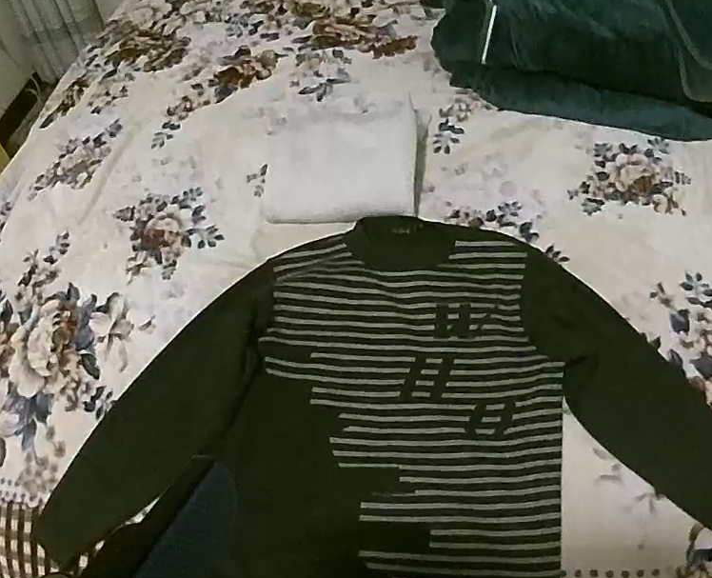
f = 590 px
closer: the spot at pixel (32, 148) or the spot at pixel (526, 530): the spot at pixel (526, 530)
closer: the spot at pixel (312, 40) or the spot at pixel (711, 181): the spot at pixel (711, 181)
closer: the spot at pixel (52, 518) or the spot at pixel (589, 127): the spot at pixel (52, 518)
